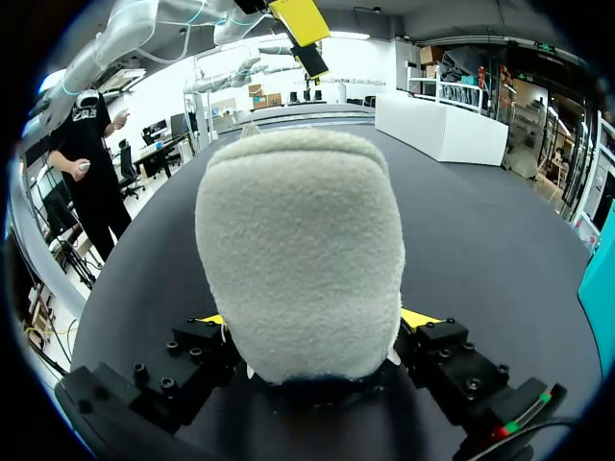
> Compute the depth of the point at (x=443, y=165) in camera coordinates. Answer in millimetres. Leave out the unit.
376
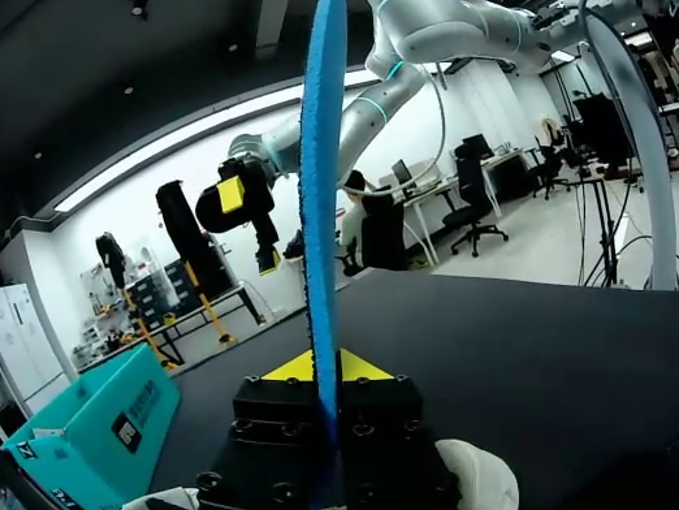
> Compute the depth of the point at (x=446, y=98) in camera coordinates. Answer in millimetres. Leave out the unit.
3888
